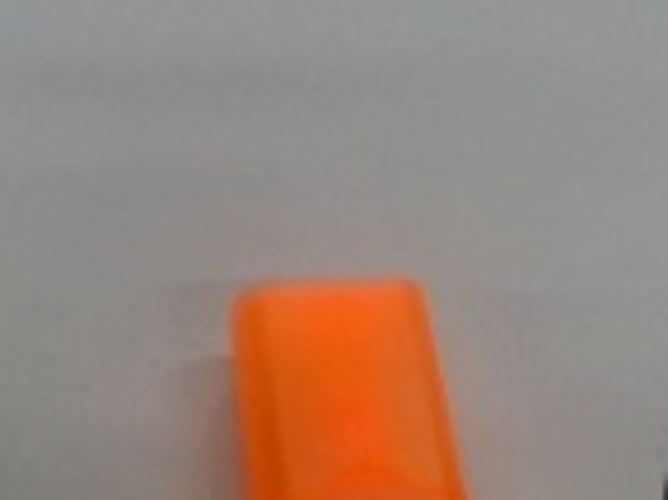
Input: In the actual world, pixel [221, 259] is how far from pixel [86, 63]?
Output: about 40 mm
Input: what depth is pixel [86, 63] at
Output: about 157 mm
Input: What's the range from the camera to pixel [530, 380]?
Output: about 141 mm
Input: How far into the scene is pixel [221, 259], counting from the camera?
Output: about 142 mm
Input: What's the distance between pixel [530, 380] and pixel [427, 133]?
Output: about 43 mm
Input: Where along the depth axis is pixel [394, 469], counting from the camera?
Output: about 112 mm
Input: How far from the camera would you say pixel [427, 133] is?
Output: about 162 mm
